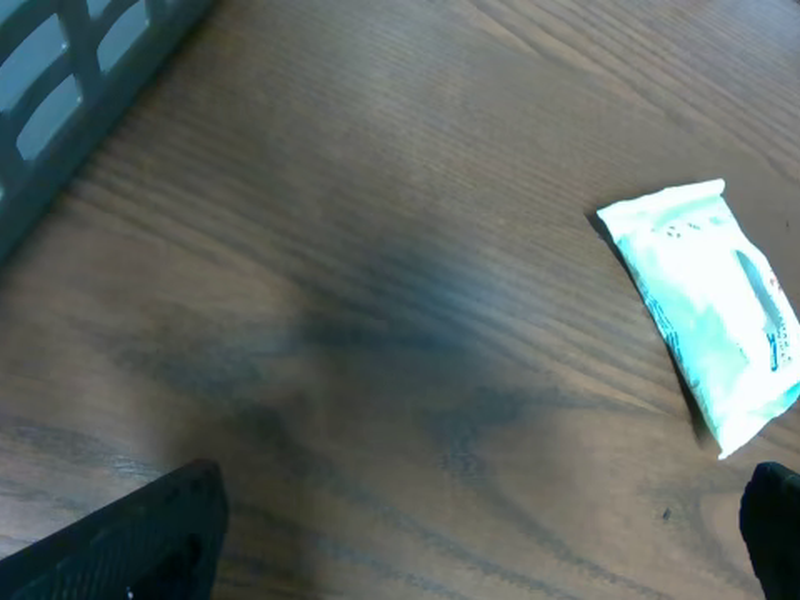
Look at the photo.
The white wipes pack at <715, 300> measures 0.060 metres across.
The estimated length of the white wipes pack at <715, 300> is 0.119 metres.
